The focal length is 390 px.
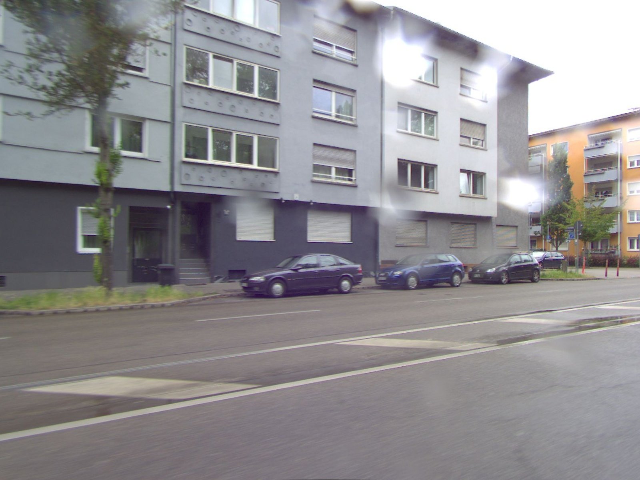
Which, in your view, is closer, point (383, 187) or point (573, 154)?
point (383, 187)

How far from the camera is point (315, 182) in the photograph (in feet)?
60.1

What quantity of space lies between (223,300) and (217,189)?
6230 millimetres

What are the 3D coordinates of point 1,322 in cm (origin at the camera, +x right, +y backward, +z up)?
(-619, -779, -154)

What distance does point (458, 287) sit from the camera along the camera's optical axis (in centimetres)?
1435

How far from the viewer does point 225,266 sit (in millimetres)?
16584

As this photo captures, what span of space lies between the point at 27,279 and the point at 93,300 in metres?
4.73

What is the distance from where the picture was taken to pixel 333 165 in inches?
761

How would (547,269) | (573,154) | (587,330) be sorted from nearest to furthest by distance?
(587,330), (547,269), (573,154)

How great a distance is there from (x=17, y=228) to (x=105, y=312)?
21.3 feet

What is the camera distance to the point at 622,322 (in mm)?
7506

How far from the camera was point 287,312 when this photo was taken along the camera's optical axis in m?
8.70

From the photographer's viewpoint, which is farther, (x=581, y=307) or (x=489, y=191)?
(x=489, y=191)

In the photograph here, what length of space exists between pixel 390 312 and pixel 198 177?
10225mm

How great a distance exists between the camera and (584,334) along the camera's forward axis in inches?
255

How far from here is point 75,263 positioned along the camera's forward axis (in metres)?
13.8

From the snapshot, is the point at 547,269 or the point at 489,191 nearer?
the point at 547,269

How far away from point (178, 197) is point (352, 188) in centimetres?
814

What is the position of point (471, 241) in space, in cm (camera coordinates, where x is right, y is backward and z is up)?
(952, -2453, -6)

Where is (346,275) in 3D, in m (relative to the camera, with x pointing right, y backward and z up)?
(0.94, -14.06, -1.20)

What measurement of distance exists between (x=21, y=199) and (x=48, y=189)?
81 cm

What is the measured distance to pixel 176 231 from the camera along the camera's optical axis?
15607mm

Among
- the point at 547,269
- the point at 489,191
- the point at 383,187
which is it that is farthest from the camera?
the point at 489,191
